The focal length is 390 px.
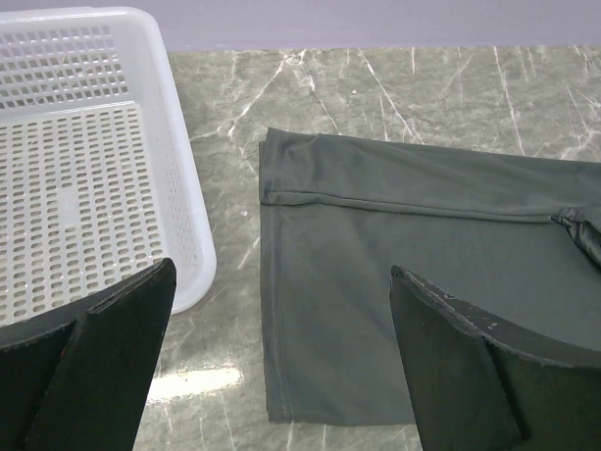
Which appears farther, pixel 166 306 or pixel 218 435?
pixel 218 435

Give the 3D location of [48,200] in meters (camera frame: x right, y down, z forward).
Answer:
(-0.268, -0.027, 0.401)

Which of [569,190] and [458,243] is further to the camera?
[569,190]

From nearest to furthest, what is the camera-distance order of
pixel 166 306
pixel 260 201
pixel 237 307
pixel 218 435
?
1. pixel 166 306
2. pixel 218 435
3. pixel 237 307
4. pixel 260 201

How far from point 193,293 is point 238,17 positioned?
0.41 metres

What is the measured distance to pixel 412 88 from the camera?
1.848 ft

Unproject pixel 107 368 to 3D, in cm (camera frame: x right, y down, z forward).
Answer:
(-5.0, 3.7, 9.7)

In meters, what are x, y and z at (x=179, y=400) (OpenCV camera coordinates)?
(-0.106, 0.153, 0.332)

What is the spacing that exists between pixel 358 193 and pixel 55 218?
1.084ft

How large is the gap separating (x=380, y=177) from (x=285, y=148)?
0.395 feet

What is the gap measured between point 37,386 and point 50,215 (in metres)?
0.39

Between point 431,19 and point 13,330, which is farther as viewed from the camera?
point 431,19

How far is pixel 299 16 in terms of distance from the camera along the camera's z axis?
0.54 m

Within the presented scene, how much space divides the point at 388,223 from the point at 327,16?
318 millimetres

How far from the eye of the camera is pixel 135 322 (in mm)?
113

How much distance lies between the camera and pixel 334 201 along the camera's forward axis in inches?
17.28

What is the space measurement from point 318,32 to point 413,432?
20.73 inches

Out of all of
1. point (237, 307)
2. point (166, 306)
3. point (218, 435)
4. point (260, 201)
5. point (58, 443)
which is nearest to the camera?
point (58, 443)

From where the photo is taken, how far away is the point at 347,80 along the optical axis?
0.55 meters

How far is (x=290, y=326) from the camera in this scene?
375 mm

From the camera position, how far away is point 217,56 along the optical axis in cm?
54.3

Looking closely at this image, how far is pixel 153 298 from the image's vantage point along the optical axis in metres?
0.13

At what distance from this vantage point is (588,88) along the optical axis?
0.62 m
